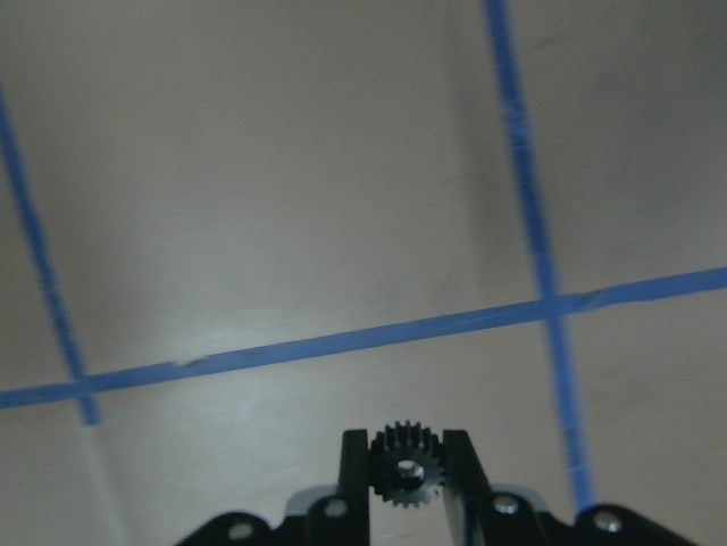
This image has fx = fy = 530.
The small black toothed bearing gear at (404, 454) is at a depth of 140 millimetres.
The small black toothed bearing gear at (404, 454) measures 19 millimetres across.
